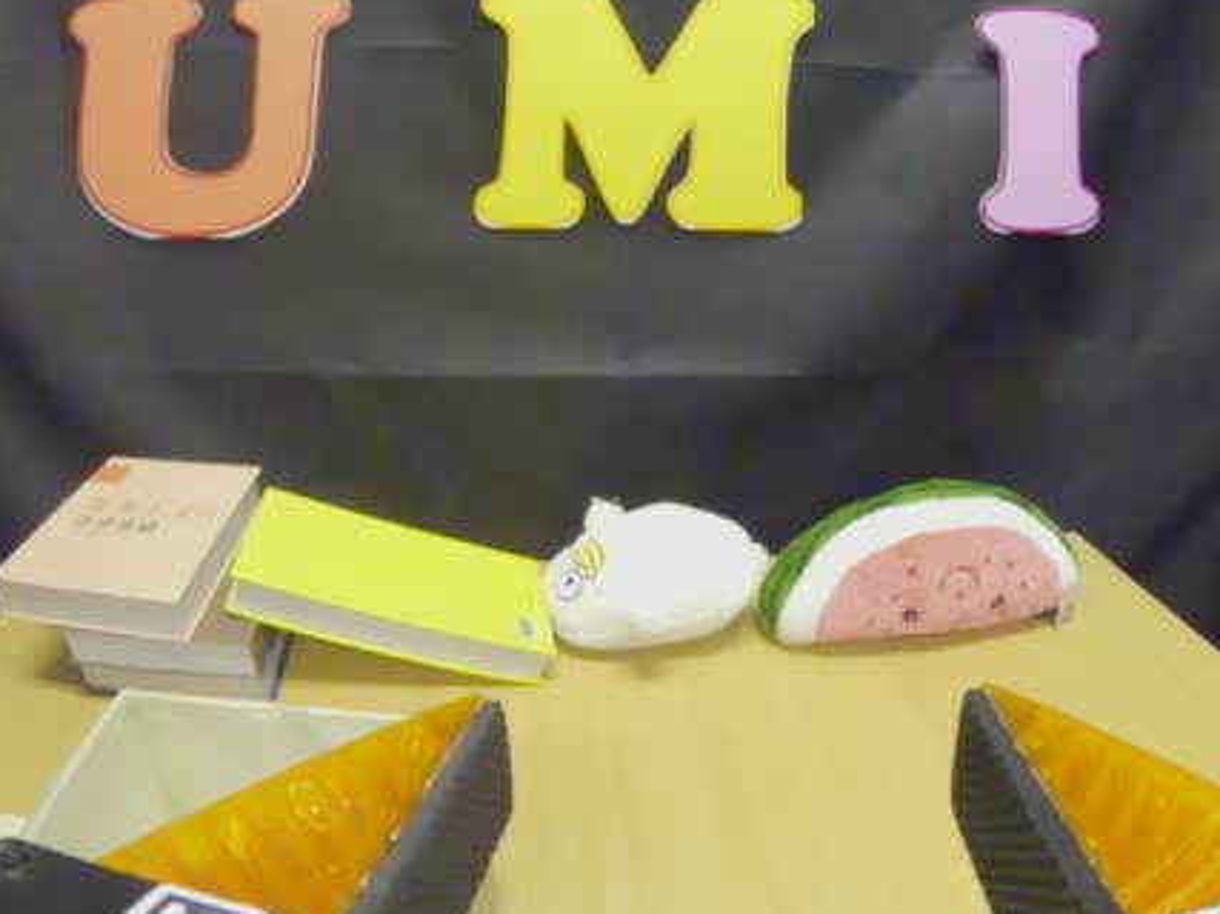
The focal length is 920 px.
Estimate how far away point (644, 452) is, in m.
1.026
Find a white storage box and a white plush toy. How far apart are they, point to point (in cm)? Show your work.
White storage box: at (164, 769), depth ≈ 38.9 cm
White plush toy: at (655, 575), depth ≈ 74.3 cm
Gap in the image plane ≈ 26.4 cm
Depth gap = 74.3 - 38.9 = 35.4 cm
Distance = √(gap in the image plane² + depth gap²) = √(26.4² + 35.4²) = 44.2 cm
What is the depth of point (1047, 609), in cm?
81.3
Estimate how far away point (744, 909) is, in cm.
43.3
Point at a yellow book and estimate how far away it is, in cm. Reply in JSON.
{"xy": [398, 584], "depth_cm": 68.0}
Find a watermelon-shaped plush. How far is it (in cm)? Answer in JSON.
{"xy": [921, 564], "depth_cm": 78.1}
